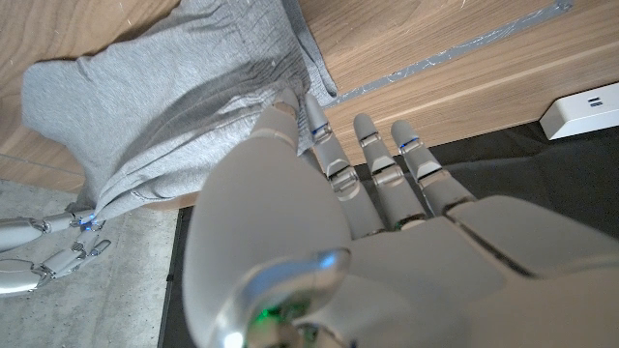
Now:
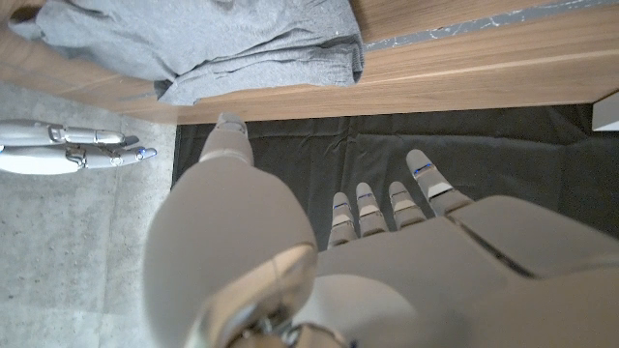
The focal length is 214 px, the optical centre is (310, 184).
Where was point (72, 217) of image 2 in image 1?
[54, 321]
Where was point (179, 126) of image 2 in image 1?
[181, 210]
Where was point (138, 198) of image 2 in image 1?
[132, 292]
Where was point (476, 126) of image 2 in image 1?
[452, 155]
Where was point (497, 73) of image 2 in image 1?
[451, 104]
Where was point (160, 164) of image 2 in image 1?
[158, 252]
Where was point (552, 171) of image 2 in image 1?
[533, 179]
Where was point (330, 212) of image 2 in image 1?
hidden
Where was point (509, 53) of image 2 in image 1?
[452, 85]
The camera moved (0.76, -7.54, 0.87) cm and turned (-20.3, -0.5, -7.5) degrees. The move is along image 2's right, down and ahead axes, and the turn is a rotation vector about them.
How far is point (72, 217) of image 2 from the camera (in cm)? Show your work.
Same point in image 1: (54, 321)
Lens distortion: small, but non-square pixels can throw off triangulation
Estimated depth ≈ 75.1 cm
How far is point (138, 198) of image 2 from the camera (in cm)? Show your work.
Same point in image 1: (132, 292)
Lens distortion: small, but non-square pixels can throw off triangulation
Estimated depth ≈ 91.6 cm
